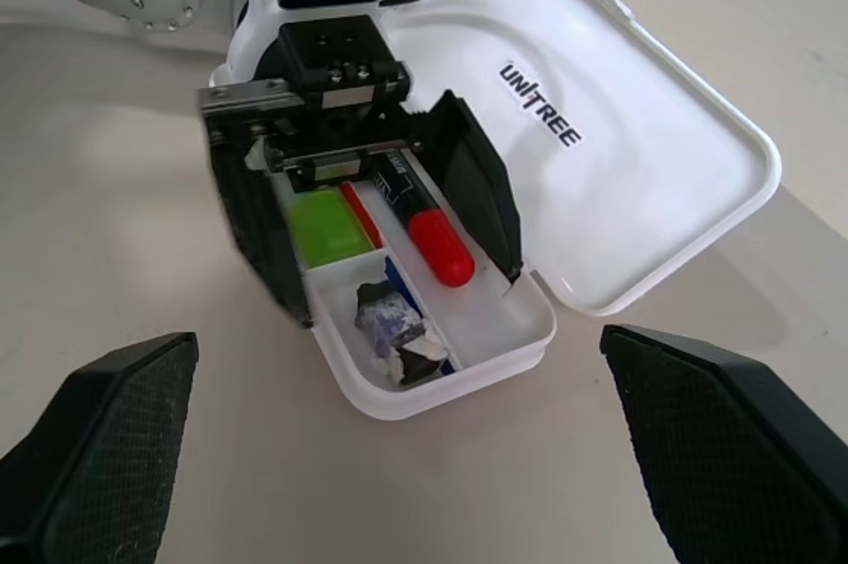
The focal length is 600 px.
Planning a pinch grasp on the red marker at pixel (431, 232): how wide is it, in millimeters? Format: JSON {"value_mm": 16}
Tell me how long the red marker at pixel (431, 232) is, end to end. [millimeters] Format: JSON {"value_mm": 66}
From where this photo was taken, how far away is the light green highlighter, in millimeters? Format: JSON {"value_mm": 242}
